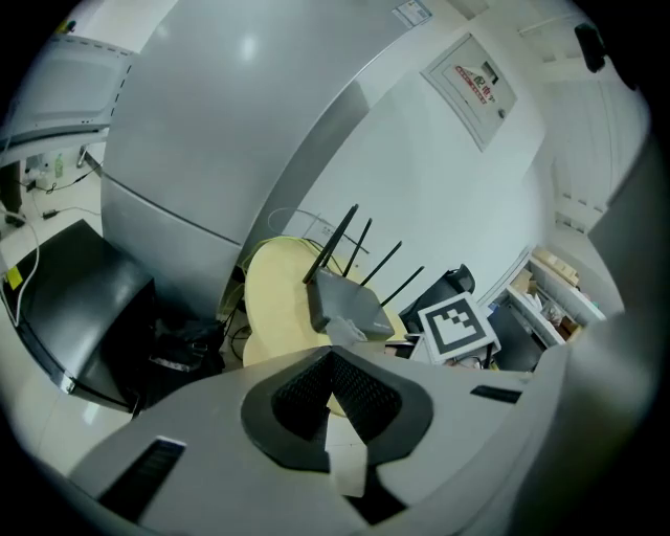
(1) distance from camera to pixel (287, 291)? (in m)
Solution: Its depth is about 0.334 m.
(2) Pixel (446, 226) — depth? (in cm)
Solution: 72.1 cm from the camera.
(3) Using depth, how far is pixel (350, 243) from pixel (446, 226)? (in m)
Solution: About 0.532 m apart.
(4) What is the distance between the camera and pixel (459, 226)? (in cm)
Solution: That's 72.0 cm.
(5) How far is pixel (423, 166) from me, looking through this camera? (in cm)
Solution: Approximately 57.9 cm.
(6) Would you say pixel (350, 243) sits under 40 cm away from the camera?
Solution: No
